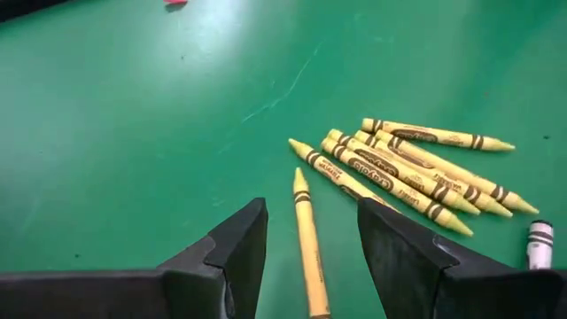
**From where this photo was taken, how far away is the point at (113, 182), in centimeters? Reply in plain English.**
From the viewpoint of this photo, the point at (113, 182) is 18 centimeters away.

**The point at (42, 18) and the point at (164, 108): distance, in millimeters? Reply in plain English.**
The 3D distance between the point at (42, 18) and the point at (164, 108) comes to 248 millimeters.

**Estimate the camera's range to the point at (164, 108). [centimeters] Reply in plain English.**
In this image, the depth of the point at (164, 108) is roughly 23 centimeters.

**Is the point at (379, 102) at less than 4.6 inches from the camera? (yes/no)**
no

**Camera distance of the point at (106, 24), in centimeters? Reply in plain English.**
Looking through the camera, the point at (106, 24) is about 32 centimeters away.

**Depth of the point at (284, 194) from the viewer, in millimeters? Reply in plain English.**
In this image, the depth of the point at (284, 194) is roughly 175 millimeters.

